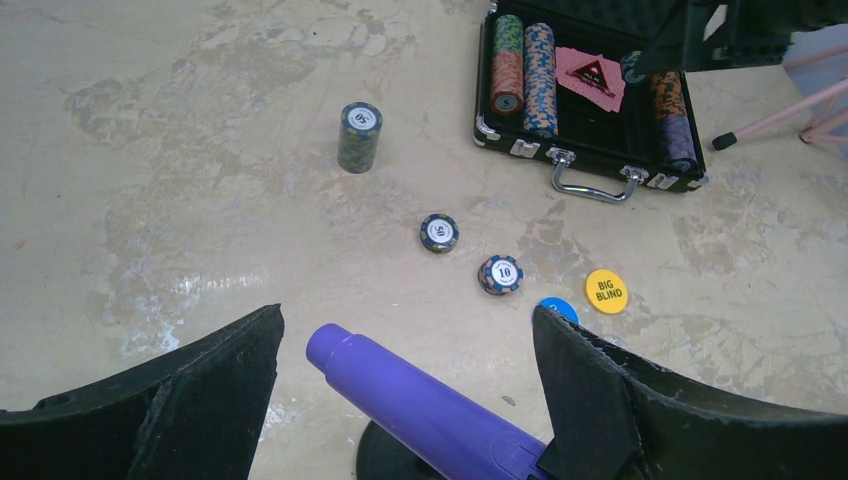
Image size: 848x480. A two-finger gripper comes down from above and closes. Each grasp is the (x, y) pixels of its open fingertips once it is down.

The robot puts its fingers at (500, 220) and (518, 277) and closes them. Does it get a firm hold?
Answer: No

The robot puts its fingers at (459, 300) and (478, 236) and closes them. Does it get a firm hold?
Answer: No

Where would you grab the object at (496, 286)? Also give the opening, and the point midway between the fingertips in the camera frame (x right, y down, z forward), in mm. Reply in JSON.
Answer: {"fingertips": [[477, 255], [518, 300]], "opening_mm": 62, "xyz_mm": [69, 35, 442]}

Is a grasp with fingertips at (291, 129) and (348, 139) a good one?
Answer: No

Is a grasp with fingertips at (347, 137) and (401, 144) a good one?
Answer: No

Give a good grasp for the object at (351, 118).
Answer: [[329, 133], [388, 142]]

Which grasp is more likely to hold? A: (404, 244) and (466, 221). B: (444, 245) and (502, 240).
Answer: A

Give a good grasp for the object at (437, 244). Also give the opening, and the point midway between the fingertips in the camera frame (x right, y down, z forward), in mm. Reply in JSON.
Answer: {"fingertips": [[412, 220], [464, 250]], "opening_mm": 62, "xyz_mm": [8, -8, 448]}

